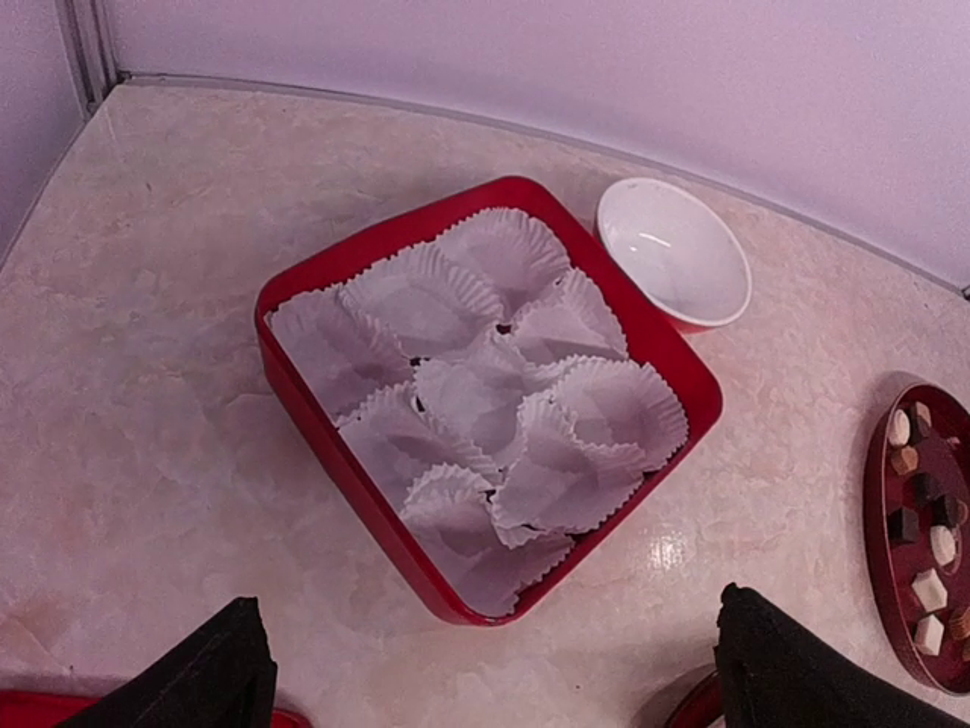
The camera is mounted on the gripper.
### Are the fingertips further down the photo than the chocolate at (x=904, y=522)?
Yes.

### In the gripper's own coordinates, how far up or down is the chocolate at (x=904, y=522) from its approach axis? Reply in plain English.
The up/down offset of the chocolate at (x=904, y=522) from the tool axis, in gripper coordinates, is 16.5 cm down.

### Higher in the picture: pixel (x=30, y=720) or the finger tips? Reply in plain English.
In the picture, the finger tips appear higher than pixel (x=30, y=720).

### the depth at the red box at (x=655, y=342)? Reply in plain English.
The picture puts the red box at (x=655, y=342) at a depth of 29.7 cm.

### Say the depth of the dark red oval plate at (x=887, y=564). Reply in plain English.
The range from the camera to the dark red oval plate at (x=887, y=564) is 29.4 cm.

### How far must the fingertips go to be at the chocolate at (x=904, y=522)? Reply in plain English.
From the end effector fingertips to the chocolate at (x=904, y=522) it is 40.6 cm.

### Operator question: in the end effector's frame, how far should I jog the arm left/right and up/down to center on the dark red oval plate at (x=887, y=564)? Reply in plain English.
The alignment correction needed for the dark red oval plate at (x=887, y=564) in the tool frame is 29.0 cm right and 17.2 cm down.

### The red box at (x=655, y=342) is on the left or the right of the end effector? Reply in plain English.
In the photo, the red box at (x=655, y=342) is found to the right of the gripper.

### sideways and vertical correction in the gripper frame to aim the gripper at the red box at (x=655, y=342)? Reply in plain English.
The sideways and vertical offset from the gripper's axis to the red box at (x=655, y=342) is 9.7 cm right and 3.2 cm down.

